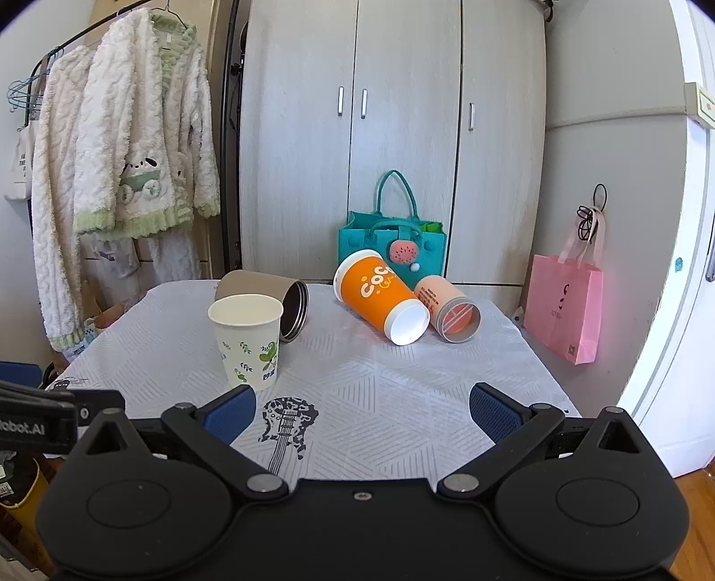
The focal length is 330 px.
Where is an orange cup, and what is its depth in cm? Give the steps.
Position in the image: (380, 294)
Endpoints: (361, 317), (402, 280)
Size in pixels = sqrt((402 - 361)**2 + (317 - 280)**2) = 55 px
Physical size ~ 7.0 cm
Depth = focal length * physical size / size in pixels = 330 * 7.0 / 55 = 42.0 cm
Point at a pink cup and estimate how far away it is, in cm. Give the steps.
Position in the image: (447, 308)
Endpoints: (430, 323), (462, 292)
Size in pixels = sqrt((462 - 430)**2 + (323 - 292)**2) = 45 px
Physical size ~ 5.6 cm
Depth = focal length * physical size / size in pixels = 330 * 5.6 / 45 = 41.1 cm
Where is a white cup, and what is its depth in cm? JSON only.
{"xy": [248, 339], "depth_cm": 27.6}
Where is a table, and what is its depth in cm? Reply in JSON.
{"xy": [402, 402], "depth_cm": 30.8}
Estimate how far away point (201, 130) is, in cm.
80.3
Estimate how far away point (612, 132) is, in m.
0.621
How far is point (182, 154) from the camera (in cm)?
75.2
